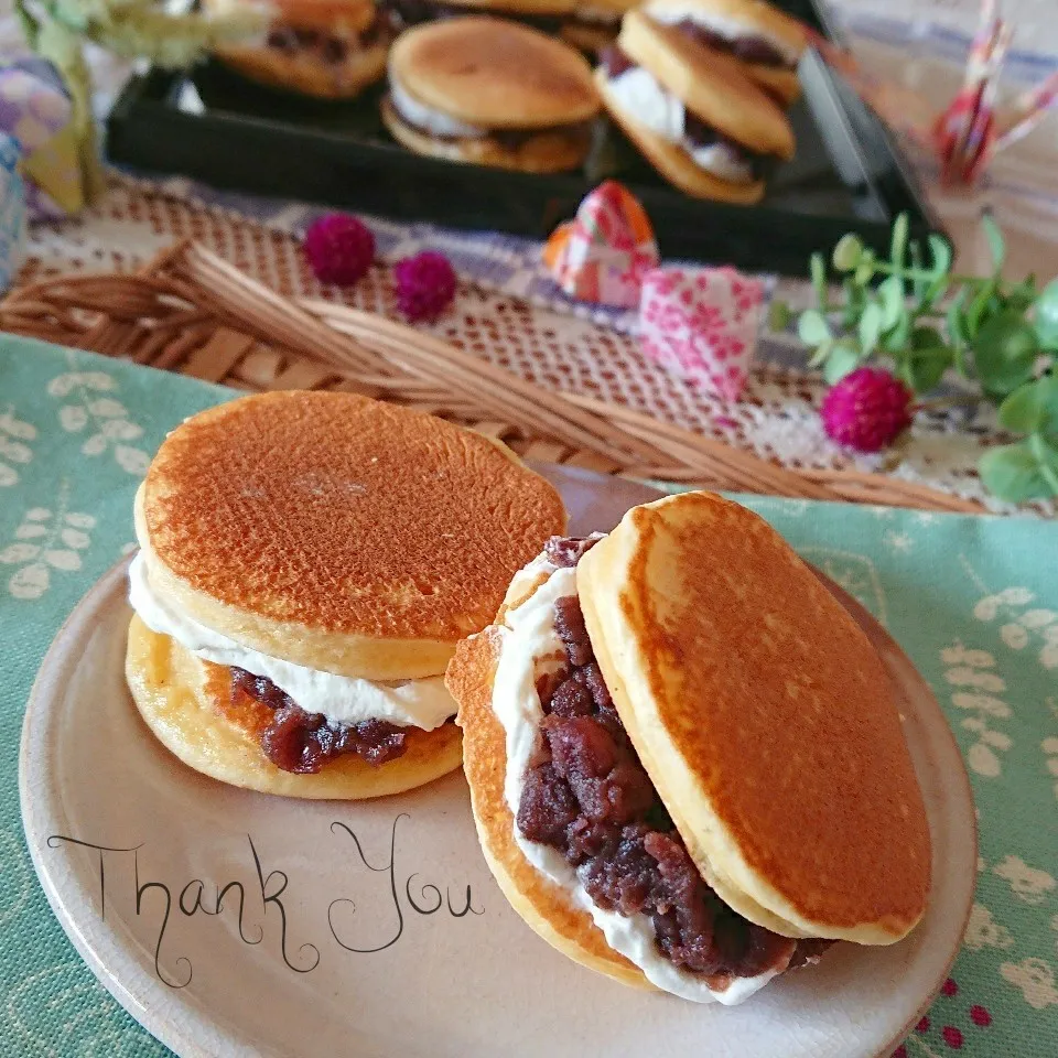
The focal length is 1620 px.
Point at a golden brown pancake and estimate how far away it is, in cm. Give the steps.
Location: (758, 721)
Edges: (639, 509), (887, 942)
Size in pixels = sqrt((887 - 639)^2 + (942 - 509)^2) = 499 px
Real size ≈ 8.1 cm
Depth = focal length * real size / size in pixels = 1620 * 8.1 / 499 = 26.3 cm
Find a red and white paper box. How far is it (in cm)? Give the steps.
Location: (702, 324)
Edges: (655, 268), (745, 382)
Size in pixels = sqrt((745 - 655)^2 + (382 - 268)^2) = 145 px
Real size ≈ 4.2 cm
Depth = focal length * real size / size in pixels = 1620 * 4.2 / 145 = 46.9 cm
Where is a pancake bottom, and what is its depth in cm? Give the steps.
Location: (501, 822)
Edges: (452, 660), (621, 981)
Size in pixels = sqrt((621 - 452)^2 + (981 - 660)^2) = 363 px
Real size ≈ 6.1 cm
Depth = focal length * real size / size in pixels = 1620 * 6.1 / 363 = 27.2 cm
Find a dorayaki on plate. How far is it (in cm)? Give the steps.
Location: (688, 757)
Edges: (551, 541), (820, 956)
Size in pixels = sqrt((820 - 551)^2 + (956 - 541)^2) = 495 px
Real size ≈ 8.0 cm
Depth = focal length * real size / size in pixels = 1620 * 8.0 / 495 = 26.2 cm
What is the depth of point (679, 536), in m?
0.274
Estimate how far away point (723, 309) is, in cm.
45.9
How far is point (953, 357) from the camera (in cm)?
45.1
